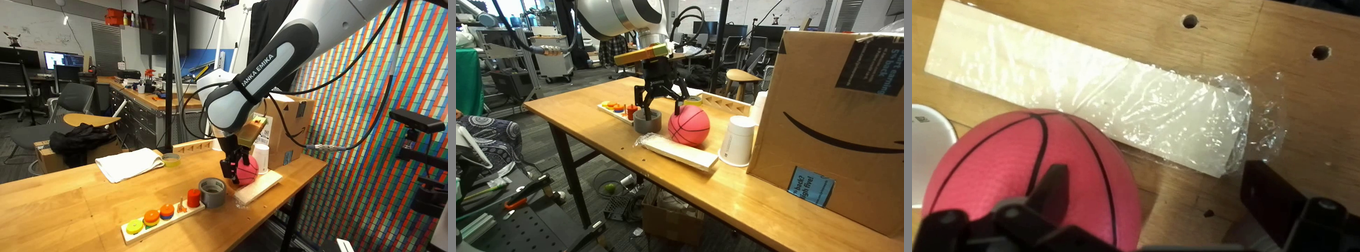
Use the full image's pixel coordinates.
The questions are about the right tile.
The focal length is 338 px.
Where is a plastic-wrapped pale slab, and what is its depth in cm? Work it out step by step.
Position in the image: (1089, 86)
Opposite edges: (932, 42), (1246, 138)
Span in pixels = sqrt((1246 - 932)^2 + (138 - 42)^2) = 328 px
Real span ≈ 21.6 cm
Distance from the camera = focal length * real span / span in pixels = 338 * 21.6 / 328 = 22.3 cm
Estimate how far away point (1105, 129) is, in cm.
21.8
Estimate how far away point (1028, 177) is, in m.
0.150
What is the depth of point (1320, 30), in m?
0.205
